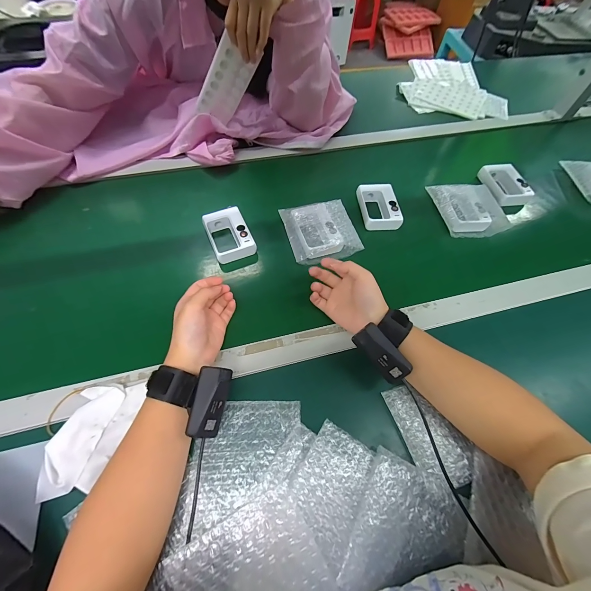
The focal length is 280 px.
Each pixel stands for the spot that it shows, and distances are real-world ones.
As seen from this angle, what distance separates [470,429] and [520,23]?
1.328 m

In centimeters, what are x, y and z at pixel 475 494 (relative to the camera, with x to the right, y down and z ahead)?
(19.3, 21.4, 29.7)

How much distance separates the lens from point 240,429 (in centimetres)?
32.5

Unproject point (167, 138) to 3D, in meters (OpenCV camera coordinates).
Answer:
(-0.256, -0.314, 0.555)

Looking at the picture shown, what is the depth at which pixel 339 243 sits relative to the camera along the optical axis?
0.437 m

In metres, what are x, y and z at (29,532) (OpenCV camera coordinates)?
(-0.264, 0.235, 0.275)

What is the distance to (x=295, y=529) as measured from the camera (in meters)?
0.256

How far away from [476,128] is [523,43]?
0.711 meters

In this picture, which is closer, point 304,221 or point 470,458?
point 470,458

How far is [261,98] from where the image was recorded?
2.171 feet

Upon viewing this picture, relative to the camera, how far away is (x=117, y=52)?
20.15 inches

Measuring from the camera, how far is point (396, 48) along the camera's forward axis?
6.954ft

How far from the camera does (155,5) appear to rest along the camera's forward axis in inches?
19.05

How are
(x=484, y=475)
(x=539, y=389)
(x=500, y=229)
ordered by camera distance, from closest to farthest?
1. (x=484, y=475)
2. (x=539, y=389)
3. (x=500, y=229)

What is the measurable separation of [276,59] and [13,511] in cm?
73.6

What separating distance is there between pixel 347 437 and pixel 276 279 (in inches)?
9.76

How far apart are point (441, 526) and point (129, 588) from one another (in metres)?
0.287

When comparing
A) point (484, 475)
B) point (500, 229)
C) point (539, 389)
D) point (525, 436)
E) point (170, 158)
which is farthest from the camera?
point (170, 158)

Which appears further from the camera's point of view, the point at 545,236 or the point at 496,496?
the point at 545,236

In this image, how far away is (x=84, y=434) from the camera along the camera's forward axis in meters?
0.304

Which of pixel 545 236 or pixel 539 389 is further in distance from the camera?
pixel 545 236

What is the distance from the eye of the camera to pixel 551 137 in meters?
0.763

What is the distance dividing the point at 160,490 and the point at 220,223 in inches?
14.96
